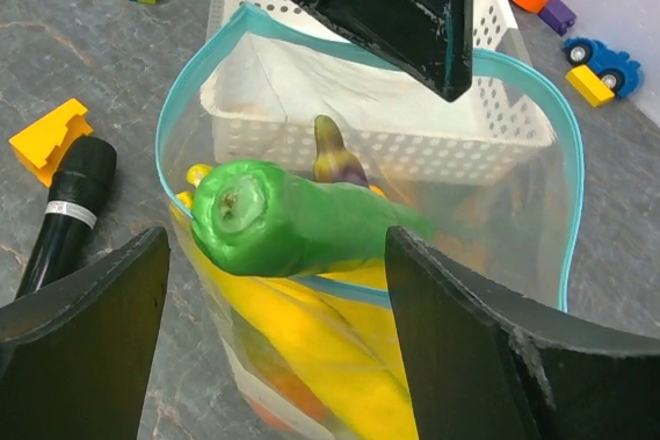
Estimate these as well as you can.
Operator: Test item: indicate whether the white basket at x=459, y=148 is located left or right of the gripper. Tell me briefly.
Robot: My answer: right.
Operator: Give me the range from the camera to the white basket at x=459, y=148. Answer in a sentence.
Robot: The camera is 41 cm from the white basket at x=459, y=148.
